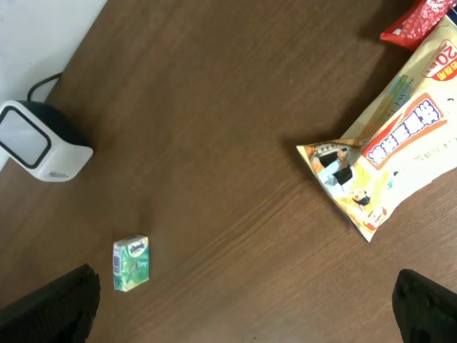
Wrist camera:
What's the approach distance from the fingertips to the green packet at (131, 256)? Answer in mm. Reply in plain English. Looks like 302 millimeters.
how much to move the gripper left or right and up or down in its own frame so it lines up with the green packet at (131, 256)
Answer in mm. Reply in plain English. It's 175 millimeters left and 244 millimeters down.
